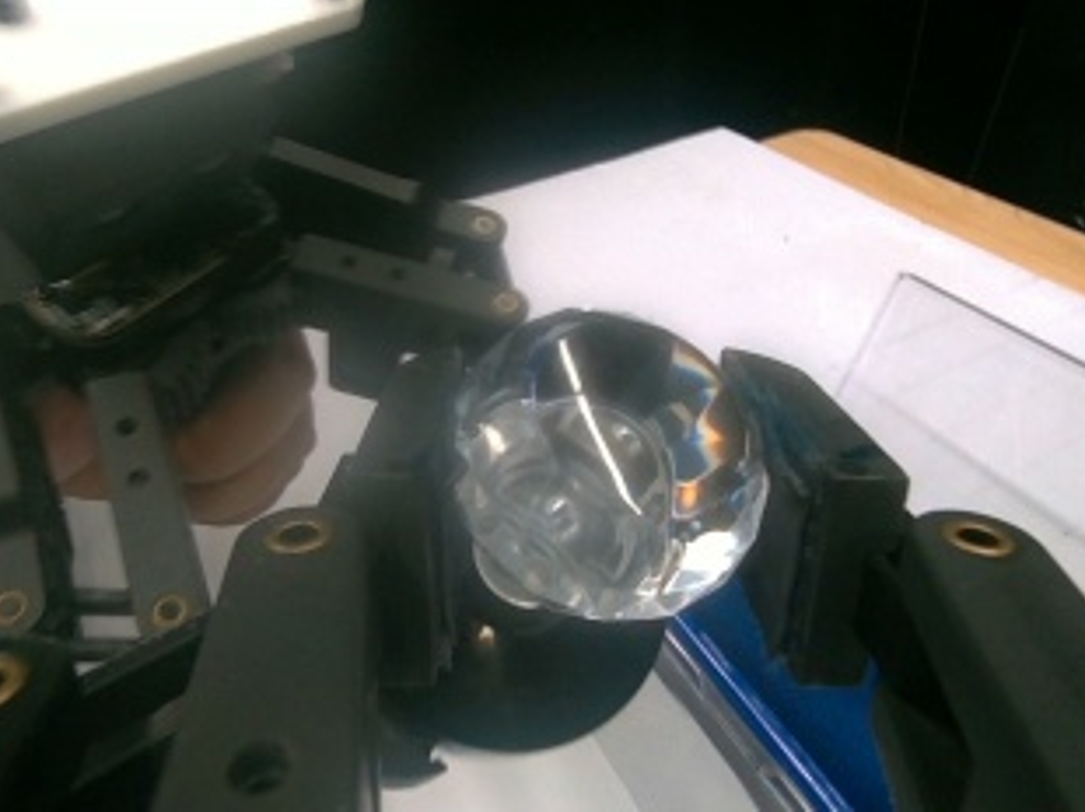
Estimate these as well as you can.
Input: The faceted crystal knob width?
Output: 3.4 centimeters wide.
